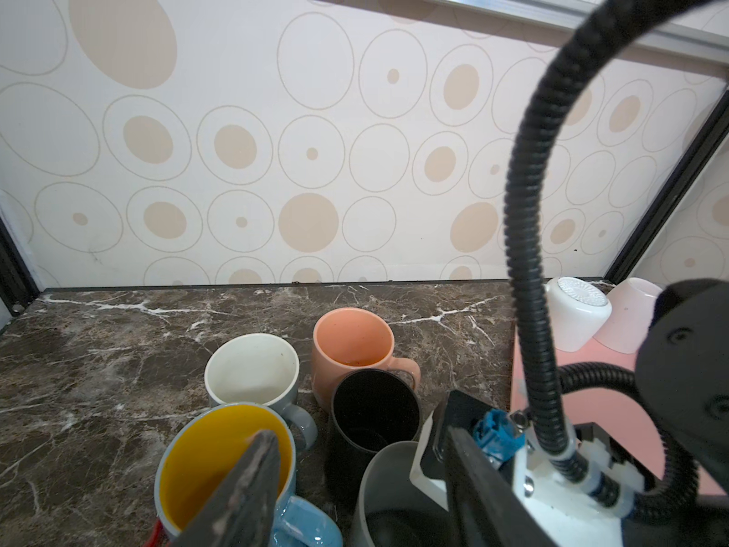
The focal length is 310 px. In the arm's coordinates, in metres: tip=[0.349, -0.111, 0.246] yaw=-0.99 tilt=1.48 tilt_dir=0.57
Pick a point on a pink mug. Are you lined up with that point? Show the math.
Pink mug: pixel (354, 340)
Going straight down, the gripper lands: below the image
Error right in the image ≈ 0.018 m
Error up in the image ≈ 0.230 m
Image right, in the arm's axes = (cos(yaw), sin(yaw)) = (cos(-0.99), sin(-0.99)) = (0.549, -0.836)
Image up, in the arm's axes = (-sin(yaw), cos(yaw)) = (0.836, 0.549)
Move = error right · image right + error up · image up = 0.018 · (0.549, -0.836) + 0.230 · (0.836, 0.549) = (0.202, 0.111) m
New position = tip + move = (0.349, -0.111) + (0.202, 0.111) = (0.551, 0.000) m
Length of the move = √(0.202² + 0.111²) = 0.230 m
Lined up (within 0.02 m)? 0.230 ≥ 0.02, so no
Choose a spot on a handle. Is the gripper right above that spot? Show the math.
Handle: pixel (296, 416)
Going straight down, the gripper lands: below the image
Error right in the image ≈ -0.033 m
Error up in the image ≈ 0.108 m
Image right, in the arm's axes = (cos(yaw), sin(yaw)) = (cos(-0.99), sin(-0.99)) = (0.549, -0.836)
Image up, in the arm's axes = (-sin(yaw), cos(yaw)) = (0.836, 0.549)
Move = error right · image right + error up · image up = -0.033 · (0.549, -0.836) + 0.108 · (0.836, 0.549) = (0.072, 0.087) m
New position = tip + move = (0.349, -0.111) + (0.072, 0.087) = (0.421, -0.024) m
Length of the move = √(0.072² + 0.087²) = 0.113 m
Lined up (within 0.02 m)? 0.113 ≥ 0.02, so no
